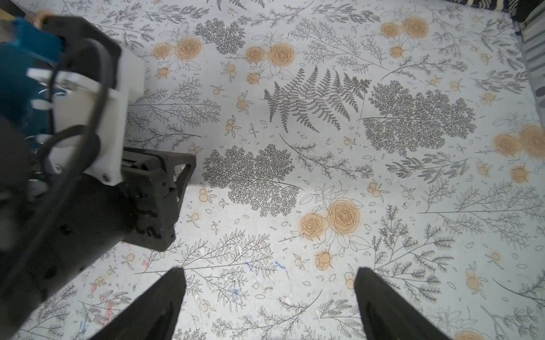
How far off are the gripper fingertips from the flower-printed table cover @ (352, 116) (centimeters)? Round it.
24

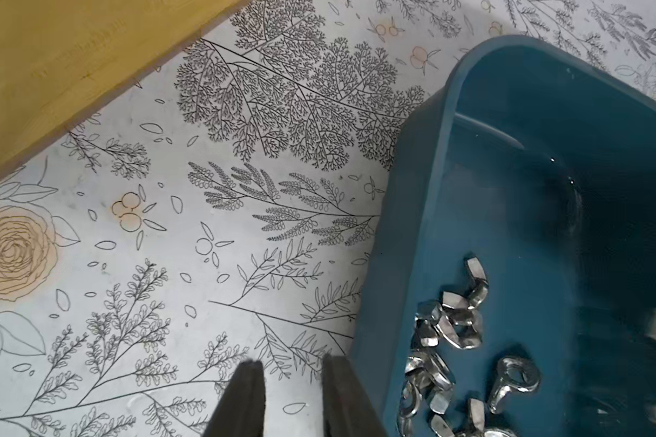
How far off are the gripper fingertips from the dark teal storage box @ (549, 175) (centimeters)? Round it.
23

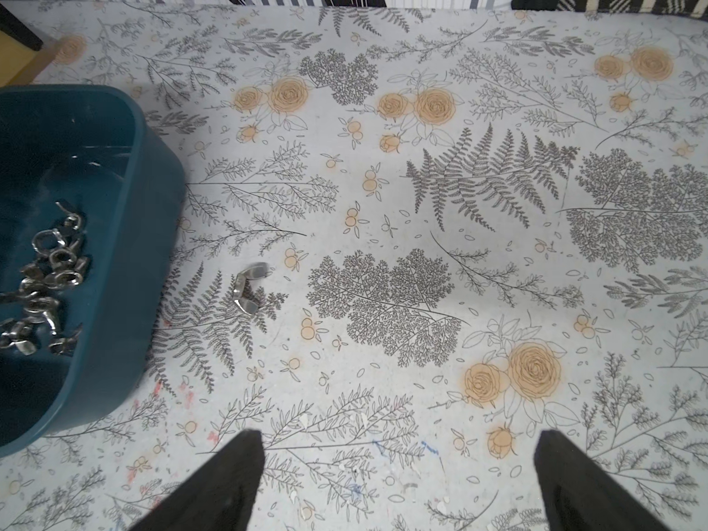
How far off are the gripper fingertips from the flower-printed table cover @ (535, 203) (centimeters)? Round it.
23

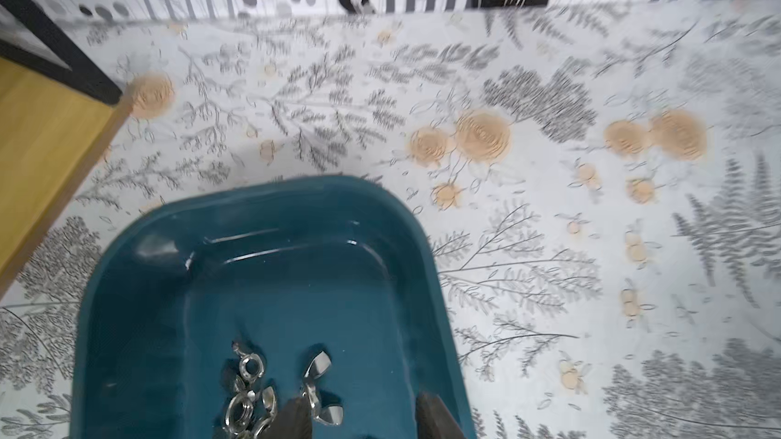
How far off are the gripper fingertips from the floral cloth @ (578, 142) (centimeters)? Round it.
23

